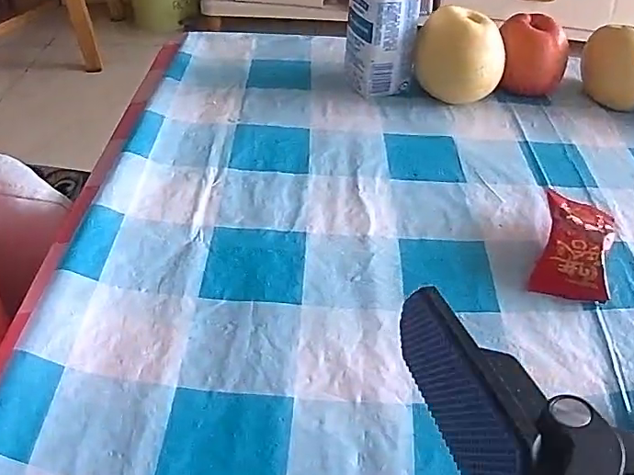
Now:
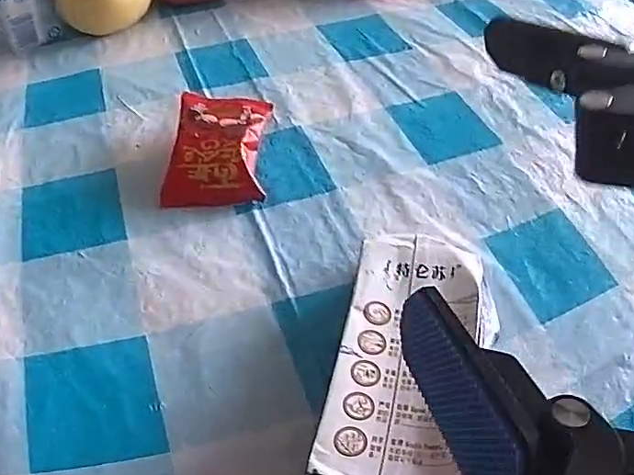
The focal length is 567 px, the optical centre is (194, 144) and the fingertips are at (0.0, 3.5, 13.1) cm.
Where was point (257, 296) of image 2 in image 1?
[599, 385]
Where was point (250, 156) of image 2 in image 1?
[604, 262]
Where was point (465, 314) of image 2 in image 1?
out of view
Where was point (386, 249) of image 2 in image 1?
out of view
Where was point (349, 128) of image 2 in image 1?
out of view
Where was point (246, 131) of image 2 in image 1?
[604, 239]
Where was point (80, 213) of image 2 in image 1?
[457, 277]
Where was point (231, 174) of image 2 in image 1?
[591, 275]
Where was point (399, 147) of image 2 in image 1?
out of view
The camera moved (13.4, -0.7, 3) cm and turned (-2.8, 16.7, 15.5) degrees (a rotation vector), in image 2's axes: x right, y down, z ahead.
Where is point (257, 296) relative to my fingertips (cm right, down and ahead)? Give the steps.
Match in image 1: (599, 385)
Lens distortion: too large to triangulate
Estimated depth: about 24.7 cm
Right of the camera: about 2.9 cm
Down from the camera: about 6.8 cm
Offset = (right, down, depth) - fingertips = (2.9, 6.8, 24.7) - (0.0, 3.5, 13.1) = (2.9, 3.3, 11.6) cm
Between the fingers? no
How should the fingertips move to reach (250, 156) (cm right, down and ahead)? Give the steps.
Match in image 1: (604, 262)
Lens distortion: too large to triangulate
Estimated depth: about 29.6 cm
Right of the camera = (x - centre x) * depth / focal length = (250 - 194) * 29.6 / 567 = 2.9 cm
Down from the camera = (y - centre y) * depth / focal length = (156 - 144) * 29.6 / 567 = 0.6 cm
Offset = (right, down, depth) - fingertips = (2.9, 0.6, 29.6) - (0.0, 3.5, 13.1) = (2.9, -2.9, 16.5) cm
Between the fingers? no
